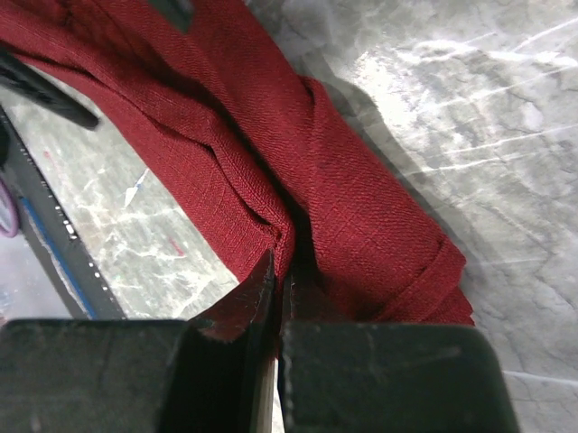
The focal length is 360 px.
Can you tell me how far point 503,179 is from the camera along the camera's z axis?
0.104 meters

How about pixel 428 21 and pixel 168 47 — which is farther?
pixel 168 47

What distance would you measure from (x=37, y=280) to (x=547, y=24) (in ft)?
1.715

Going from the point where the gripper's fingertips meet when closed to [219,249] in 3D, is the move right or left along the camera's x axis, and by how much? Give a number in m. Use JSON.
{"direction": "left", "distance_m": 0.031}

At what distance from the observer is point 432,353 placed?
32 millimetres

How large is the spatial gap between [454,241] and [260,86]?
0.280ft

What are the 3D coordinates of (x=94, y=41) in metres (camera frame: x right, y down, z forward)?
(-0.093, -0.080, 0.162)

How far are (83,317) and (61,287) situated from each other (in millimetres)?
44

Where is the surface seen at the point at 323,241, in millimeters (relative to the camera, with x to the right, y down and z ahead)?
(9, 9, 117)

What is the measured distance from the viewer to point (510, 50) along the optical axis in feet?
0.307

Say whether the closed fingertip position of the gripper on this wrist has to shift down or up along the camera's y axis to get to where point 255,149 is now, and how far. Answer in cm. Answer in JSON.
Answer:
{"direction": "up", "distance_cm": 4.3}

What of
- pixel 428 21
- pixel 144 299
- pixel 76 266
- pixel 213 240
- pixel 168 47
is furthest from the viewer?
pixel 76 266

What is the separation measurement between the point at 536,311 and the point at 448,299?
0.088 ft

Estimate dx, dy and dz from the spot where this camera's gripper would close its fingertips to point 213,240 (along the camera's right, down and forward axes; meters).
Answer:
(-0.033, -0.006, 0.017)

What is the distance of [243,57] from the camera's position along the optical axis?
12.7cm

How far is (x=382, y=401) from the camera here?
29 mm

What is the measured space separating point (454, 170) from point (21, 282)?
1.867 feet

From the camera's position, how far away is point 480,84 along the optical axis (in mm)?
100

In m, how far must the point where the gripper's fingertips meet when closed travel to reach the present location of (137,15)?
0.123

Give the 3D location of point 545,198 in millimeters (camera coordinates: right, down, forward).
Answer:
(71, -5, 99)

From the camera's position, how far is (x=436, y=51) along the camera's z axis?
104 mm

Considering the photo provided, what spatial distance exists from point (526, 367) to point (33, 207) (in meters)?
0.423

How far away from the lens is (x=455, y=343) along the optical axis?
33mm

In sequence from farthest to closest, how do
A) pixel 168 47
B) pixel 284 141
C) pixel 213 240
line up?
pixel 213 240
pixel 168 47
pixel 284 141

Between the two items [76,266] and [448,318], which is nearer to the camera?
[448,318]

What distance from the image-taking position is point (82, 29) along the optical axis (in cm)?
16.6

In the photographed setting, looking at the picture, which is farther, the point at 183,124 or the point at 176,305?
the point at 176,305
